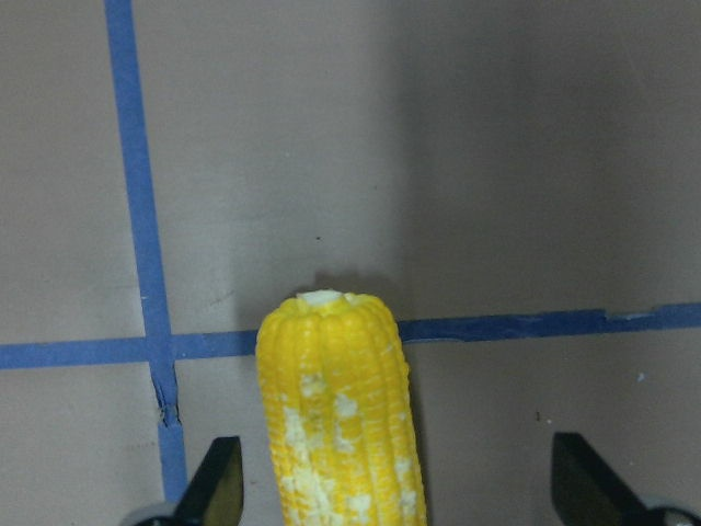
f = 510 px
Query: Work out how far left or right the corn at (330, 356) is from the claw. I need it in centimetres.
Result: left by 2.0 centimetres
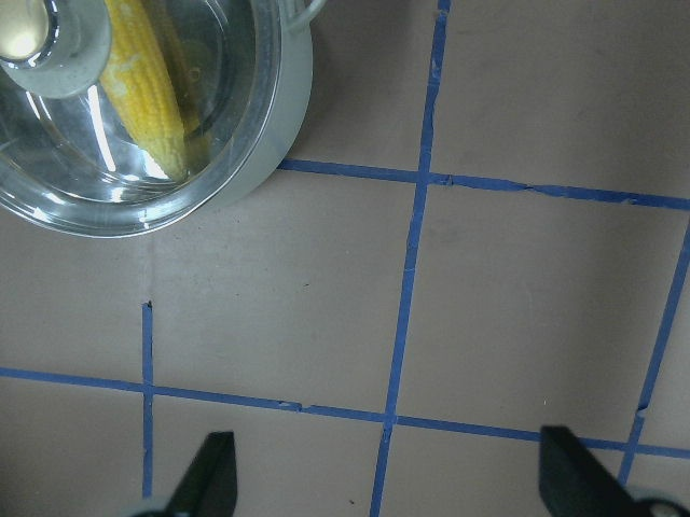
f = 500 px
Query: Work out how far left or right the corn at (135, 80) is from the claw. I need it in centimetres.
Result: left by 15.9 centimetres
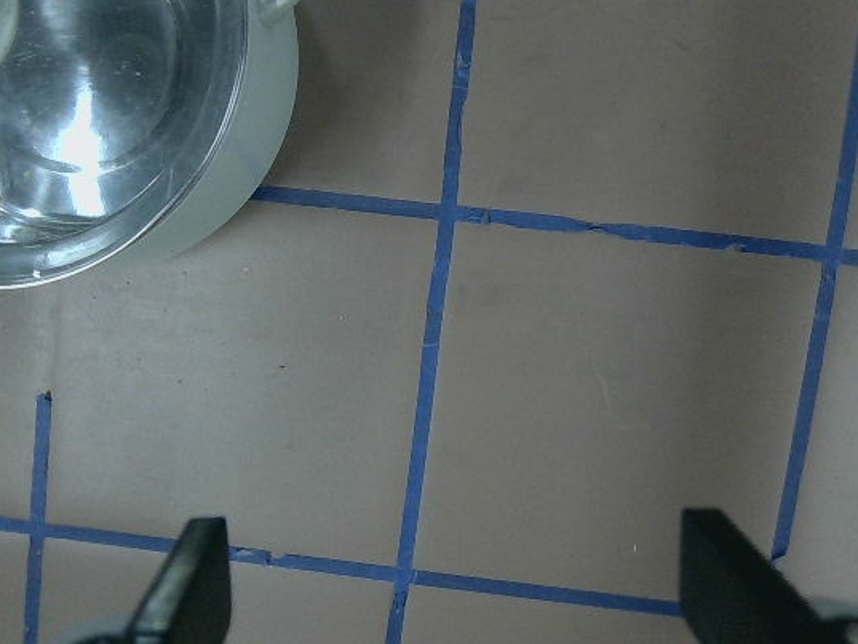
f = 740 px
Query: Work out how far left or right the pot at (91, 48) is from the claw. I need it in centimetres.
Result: left by 17.8 centimetres
